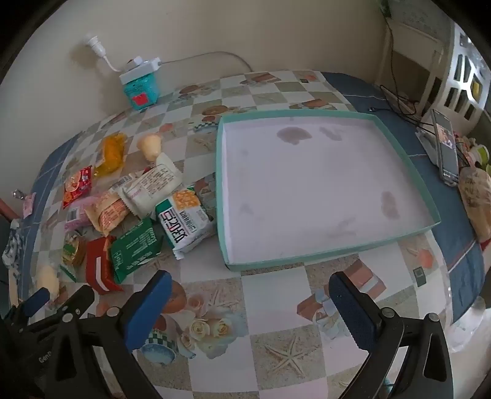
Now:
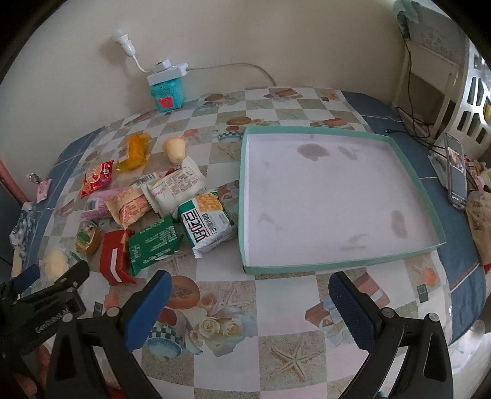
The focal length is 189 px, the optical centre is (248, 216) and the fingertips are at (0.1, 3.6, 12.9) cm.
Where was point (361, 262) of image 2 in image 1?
[353, 249]
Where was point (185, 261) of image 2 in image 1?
[169, 263]
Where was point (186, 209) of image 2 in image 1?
[163, 209]
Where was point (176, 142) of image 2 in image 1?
[150, 139]
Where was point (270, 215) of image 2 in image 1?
[251, 206]
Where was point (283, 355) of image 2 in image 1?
[277, 353]
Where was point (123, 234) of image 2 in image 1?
[104, 241]
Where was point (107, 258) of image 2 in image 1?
[92, 268]
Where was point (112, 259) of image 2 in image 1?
[96, 269]
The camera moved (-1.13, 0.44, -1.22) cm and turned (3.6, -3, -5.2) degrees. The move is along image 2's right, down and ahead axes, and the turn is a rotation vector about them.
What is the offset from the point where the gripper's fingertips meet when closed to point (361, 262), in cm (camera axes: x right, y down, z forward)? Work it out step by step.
Match in image 1: (353, 249)
Lens distortion: too large to triangulate
Estimated depth ≈ 17.6 cm
Right of the camera ≈ 12.4 cm
Down from the camera ≈ 5.0 cm
Offset = (right, down, depth) − fingertips = (12.4, 5.0, 17.6) − (0.1, 3.6, 12.9) = (12.3, 1.4, 4.7) cm
Is that point where the fingertips would close? no
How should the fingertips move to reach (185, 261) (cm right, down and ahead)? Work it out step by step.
Match in image 1: (169, 263)
Lens distortion: too large to triangulate
Estimated depth ≈ 21.0 cm
Right of the camera ≈ -7.4 cm
Down from the camera ≈ 5.3 cm
Offset = (right, down, depth) − fingertips = (-7.4, 5.3, 21.0) − (0.1, 3.6, 12.9) = (-7.5, 1.7, 8.1) cm
Is that point where the fingertips would close? no
